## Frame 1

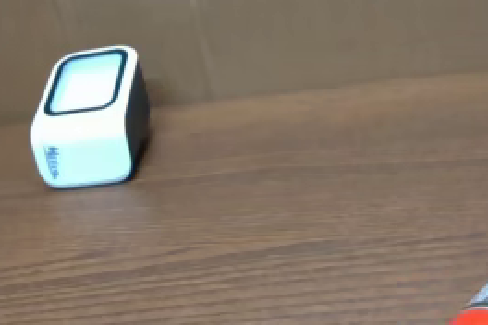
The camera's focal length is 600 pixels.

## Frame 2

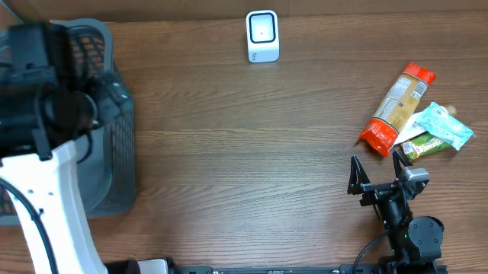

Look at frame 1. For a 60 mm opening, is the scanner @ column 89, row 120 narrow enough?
no
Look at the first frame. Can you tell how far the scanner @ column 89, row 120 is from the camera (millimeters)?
521 mm
